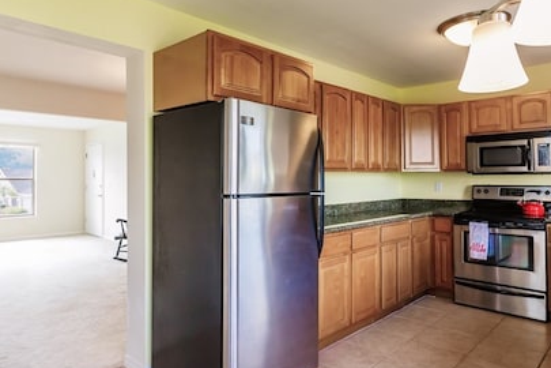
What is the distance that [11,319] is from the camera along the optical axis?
12.0 feet

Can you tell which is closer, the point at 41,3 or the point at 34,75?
the point at 41,3

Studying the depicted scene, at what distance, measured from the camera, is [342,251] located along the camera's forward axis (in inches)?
123

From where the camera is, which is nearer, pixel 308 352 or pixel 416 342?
pixel 308 352

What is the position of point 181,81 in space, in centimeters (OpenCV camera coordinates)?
(-57, -63, 235)

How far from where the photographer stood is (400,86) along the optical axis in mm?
5107

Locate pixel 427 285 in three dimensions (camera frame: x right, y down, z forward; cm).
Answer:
(167, 111, 432)

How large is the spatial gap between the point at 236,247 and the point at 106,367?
1.51 metres

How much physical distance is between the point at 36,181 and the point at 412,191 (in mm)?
7692

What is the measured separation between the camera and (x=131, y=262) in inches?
106

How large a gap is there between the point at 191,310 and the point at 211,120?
109 cm

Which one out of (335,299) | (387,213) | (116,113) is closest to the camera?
(335,299)

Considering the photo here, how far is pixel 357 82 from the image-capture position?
14.7 ft

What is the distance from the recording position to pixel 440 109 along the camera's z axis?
4.46 meters

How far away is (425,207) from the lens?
491 centimetres

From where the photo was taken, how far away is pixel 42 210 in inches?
331

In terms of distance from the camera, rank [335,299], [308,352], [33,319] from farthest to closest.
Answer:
[33,319]
[335,299]
[308,352]

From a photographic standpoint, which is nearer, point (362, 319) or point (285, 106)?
point (285, 106)

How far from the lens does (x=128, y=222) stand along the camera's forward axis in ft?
9.01

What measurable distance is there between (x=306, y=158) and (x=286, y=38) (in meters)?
1.39

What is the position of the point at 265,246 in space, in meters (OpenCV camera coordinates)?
(-0.05, 0.35, 2.22)

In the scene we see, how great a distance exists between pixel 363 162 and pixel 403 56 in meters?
1.11

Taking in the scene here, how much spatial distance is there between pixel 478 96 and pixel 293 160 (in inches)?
123
